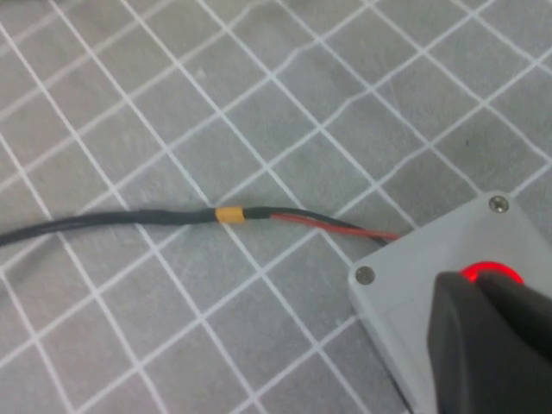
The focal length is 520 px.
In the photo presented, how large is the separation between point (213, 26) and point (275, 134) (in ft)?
0.31

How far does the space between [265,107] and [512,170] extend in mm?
142

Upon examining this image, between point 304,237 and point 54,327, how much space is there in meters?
0.14

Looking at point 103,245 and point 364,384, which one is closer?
point 364,384

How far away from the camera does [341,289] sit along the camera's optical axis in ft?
0.88

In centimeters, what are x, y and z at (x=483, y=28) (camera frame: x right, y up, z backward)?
(12.7, 11.0, -31.2)

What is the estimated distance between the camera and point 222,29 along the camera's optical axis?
342 millimetres

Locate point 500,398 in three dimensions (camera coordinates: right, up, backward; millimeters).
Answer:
(22, -18, -50)

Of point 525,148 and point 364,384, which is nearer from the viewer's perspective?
point 364,384

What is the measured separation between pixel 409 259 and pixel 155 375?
0.474ft

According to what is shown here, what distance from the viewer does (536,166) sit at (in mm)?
276

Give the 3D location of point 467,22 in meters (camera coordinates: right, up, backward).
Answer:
(0.119, 0.114, -0.315)

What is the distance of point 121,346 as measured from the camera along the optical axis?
27.6 cm

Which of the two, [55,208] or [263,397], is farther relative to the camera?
[55,208]

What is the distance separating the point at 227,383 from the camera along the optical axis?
0.26 meters

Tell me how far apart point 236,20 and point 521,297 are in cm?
29.3

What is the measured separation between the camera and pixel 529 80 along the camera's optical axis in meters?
0.29

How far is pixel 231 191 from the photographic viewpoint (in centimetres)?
29.8

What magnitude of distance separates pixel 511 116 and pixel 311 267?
13.8cm

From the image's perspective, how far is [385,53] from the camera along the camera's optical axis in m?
0.32

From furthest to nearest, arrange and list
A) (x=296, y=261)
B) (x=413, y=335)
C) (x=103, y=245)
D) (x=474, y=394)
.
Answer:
1. (x=103, y=245)
2. (x=296, y=261)
3. (x=413, y=335)
4. (x=474, y=394)

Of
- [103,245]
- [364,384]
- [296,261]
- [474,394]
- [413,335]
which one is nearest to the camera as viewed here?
[474,394]

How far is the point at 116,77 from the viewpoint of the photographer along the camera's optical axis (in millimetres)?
341
